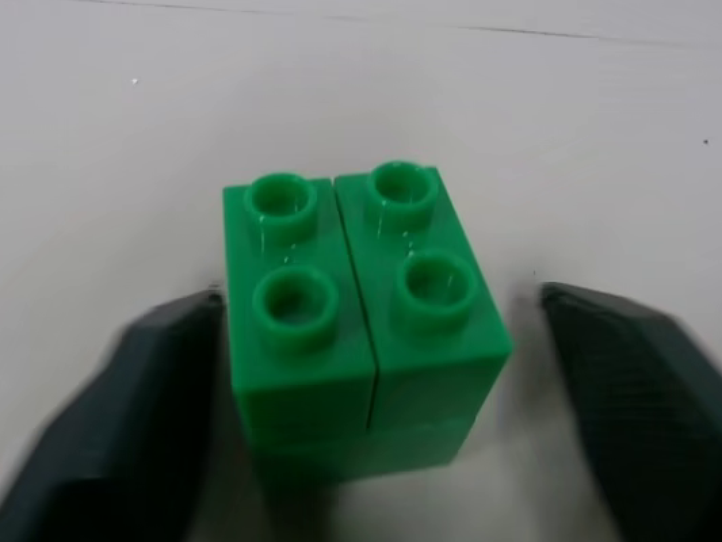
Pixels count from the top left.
1. Between the surface at (528, 511) and the surface at (320, 216), what's the distance in mm? Leave out the unit.
57
2. Depth of the surface at (369, 335) from the viewer in mm? Leave out the unit.
69
3. At which pixel can you see the green cube, and how far away, in mm?
(359, 319), 70 millimeters
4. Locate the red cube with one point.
not in frame
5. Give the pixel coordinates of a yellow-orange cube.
not found
